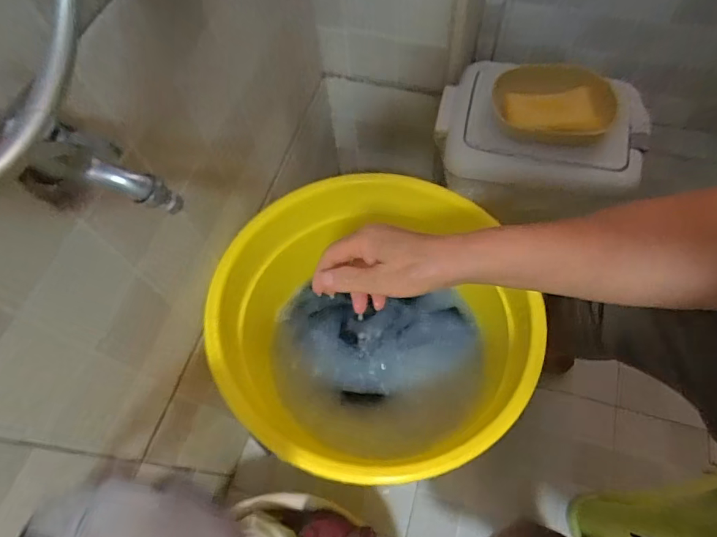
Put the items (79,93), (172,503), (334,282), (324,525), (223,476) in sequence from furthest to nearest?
(223,476) > (324,525) > (334,282) > (79,93) > (172,503)

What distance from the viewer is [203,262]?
1.641ft

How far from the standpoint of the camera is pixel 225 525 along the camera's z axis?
0.274 meters

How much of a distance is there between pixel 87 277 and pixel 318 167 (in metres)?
0.583

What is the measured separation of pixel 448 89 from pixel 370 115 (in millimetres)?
190

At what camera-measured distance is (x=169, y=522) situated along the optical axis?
9.93 inches

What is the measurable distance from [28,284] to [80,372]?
0.090m

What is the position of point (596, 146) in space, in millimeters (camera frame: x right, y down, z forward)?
(286, -145, 531)

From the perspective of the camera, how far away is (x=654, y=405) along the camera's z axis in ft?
2.337

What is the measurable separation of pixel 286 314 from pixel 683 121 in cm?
95.3

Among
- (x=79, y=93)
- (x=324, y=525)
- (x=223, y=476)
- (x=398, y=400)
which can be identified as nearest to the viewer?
(x=79, y=93)

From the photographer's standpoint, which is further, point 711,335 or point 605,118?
point 605,118

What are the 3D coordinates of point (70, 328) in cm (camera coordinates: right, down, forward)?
(-21.5, 4.6, 33.9)

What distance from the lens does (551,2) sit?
89.6cm

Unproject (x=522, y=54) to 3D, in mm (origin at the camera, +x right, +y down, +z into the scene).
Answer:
(374, -479, 1025)

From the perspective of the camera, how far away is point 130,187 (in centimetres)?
29.7

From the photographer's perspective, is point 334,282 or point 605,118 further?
point 605,118

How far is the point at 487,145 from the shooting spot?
0.562 m

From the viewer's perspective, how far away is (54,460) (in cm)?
34.8

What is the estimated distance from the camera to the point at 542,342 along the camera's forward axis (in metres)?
0.417

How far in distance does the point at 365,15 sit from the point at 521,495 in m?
0.747

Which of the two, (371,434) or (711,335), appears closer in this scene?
(711,335)

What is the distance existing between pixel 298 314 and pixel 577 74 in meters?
0.487
